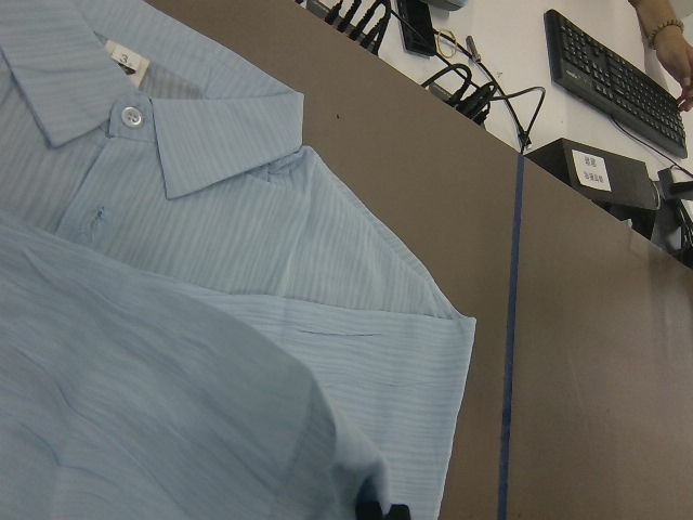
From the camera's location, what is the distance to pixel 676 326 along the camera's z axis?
2.114ft

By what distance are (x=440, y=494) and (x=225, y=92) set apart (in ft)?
1.025

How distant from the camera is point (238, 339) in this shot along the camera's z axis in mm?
253

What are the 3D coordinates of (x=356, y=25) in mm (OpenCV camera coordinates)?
(10, -255, 541)

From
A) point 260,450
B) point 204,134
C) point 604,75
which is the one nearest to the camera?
point 260,450

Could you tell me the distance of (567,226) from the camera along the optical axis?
0.550m

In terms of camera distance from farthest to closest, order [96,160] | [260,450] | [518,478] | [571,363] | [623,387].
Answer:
[623,387] > [571,363] > [518,478] > [96,160] > [260,450]

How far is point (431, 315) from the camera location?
40.0cm

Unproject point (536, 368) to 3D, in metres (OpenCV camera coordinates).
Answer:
(0.175, 0.098, 0.464)

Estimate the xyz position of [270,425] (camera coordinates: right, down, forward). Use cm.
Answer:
(-3.4, 7.1, 22.2)

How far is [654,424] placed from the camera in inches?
22.04

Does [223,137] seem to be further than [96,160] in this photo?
Yes

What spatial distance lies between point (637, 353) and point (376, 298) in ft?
1.236

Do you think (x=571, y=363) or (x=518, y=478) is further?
(x=571, y=363)

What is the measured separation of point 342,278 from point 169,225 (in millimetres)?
124

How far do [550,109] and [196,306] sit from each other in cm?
71.2

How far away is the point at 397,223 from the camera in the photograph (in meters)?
0.406

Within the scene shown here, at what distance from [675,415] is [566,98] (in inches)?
20.31

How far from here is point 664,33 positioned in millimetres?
1057

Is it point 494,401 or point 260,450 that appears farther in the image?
point 494,401

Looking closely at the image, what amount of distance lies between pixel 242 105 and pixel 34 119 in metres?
0.126

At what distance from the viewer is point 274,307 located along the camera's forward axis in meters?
0.322

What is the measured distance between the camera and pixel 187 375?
248 mm
